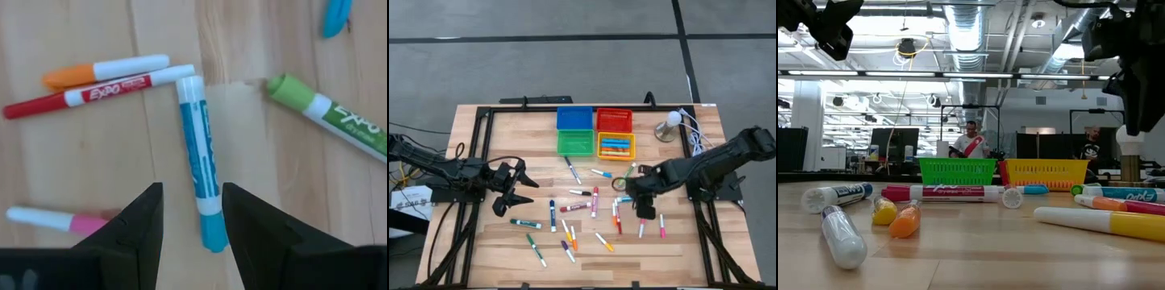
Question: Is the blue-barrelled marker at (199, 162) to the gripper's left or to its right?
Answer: Right

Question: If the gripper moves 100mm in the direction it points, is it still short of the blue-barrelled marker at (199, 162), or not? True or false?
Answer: False

